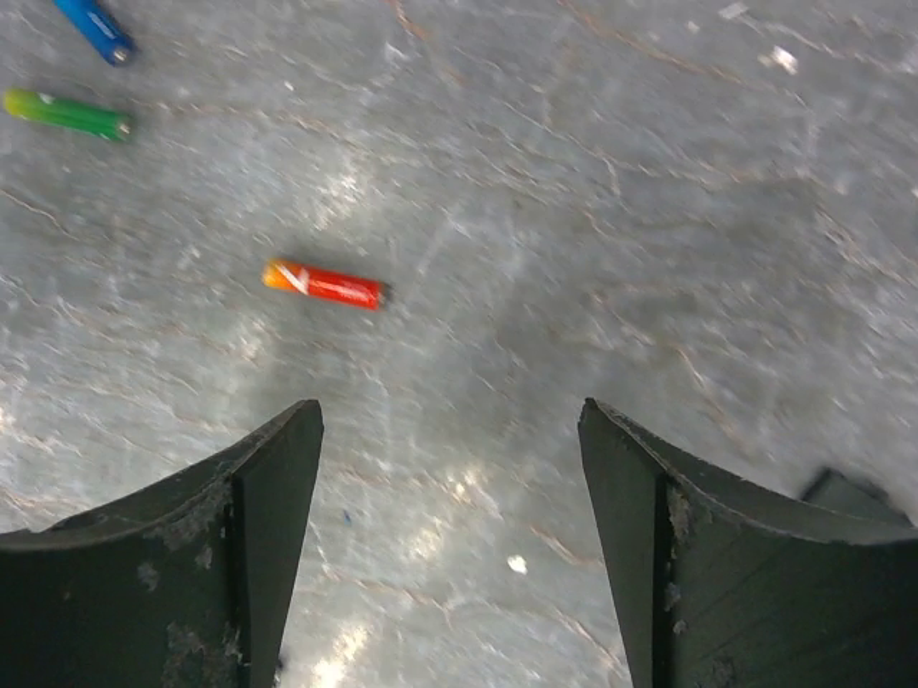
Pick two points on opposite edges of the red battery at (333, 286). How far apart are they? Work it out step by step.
Physical size ≈ 4.4 cm
Endpoints: (265, 271), (385, 298)
Size in pixels = √((385 − 265)² + (298 − 271)²) = 123 px
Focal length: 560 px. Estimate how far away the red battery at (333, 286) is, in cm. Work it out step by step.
Depth = focal length × physical size ÷ size in pixels = 560 × 4.4 ÷ 123 = 20.0 cm
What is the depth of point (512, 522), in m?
0.220
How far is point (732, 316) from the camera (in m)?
0.199
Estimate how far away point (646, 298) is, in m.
0.200
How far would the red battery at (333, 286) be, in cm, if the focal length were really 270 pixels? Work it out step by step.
Depth = focal length × physical size ÷ size in pixels = 270 × 4.4 ÷ 123 = 9.7 cm
